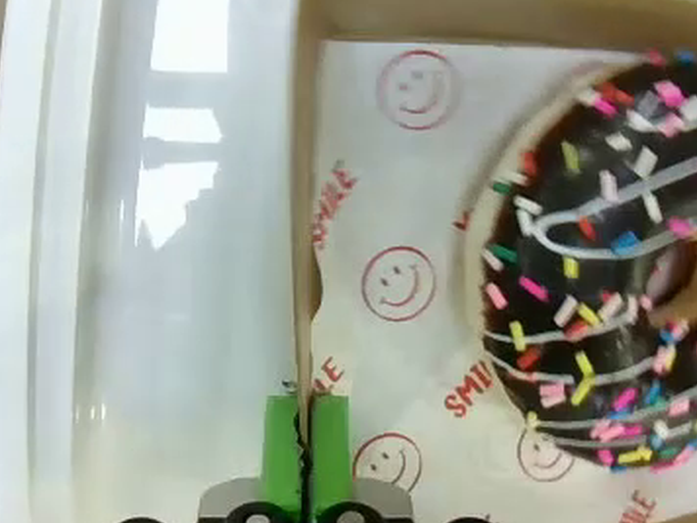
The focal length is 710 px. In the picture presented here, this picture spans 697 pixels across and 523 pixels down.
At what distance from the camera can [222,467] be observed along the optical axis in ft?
0.536

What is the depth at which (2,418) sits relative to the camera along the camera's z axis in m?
0.132

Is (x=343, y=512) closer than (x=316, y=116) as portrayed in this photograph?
Yes

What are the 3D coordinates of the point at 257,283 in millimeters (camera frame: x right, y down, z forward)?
(-20, 5, 154)

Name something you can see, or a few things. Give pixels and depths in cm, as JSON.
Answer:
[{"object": "donut", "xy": [660, 283], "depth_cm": 13.4}]

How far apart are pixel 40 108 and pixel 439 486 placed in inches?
5.00

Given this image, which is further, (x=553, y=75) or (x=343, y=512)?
(x=553, y=75)

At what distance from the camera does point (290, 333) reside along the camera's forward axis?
0.516 ft

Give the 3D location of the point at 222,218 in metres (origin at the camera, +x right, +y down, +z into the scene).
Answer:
(-0.027, -0.009, 0.149)

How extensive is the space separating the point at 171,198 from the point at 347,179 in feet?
0.124

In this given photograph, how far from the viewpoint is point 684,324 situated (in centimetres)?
13.6

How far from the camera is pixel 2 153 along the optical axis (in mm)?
120

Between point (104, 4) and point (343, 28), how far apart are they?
0.049 m

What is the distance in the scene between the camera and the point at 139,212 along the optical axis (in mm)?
146

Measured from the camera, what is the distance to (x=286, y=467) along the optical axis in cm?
12.1

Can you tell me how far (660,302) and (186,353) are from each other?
10.3 centimetres

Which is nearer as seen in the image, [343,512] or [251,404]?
[343,512]

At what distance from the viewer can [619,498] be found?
7.10 inches
